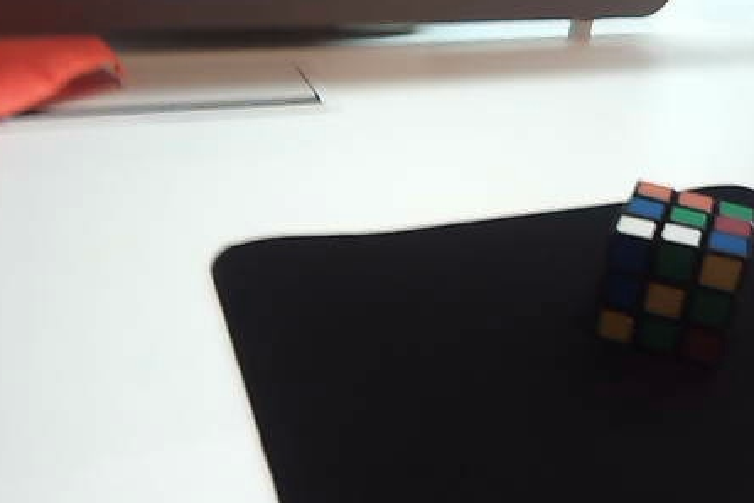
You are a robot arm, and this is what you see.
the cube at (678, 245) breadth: 6 cm
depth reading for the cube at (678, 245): 33 cm
